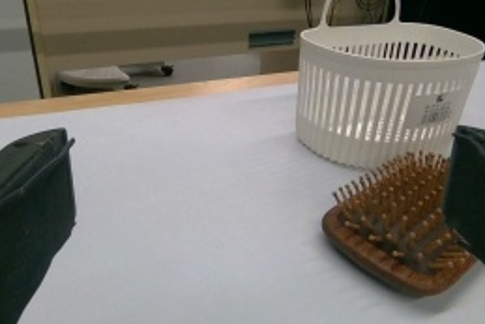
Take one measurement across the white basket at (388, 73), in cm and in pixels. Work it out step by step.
Physical size ≈ 14.5 cm
Edge pixels: (300, 44), (464, 103)
Size in the image = √((464 - 300)² + (103 - 44)²) = 174 px
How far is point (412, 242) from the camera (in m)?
0.23
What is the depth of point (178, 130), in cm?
41.1
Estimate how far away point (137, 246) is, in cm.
26.3
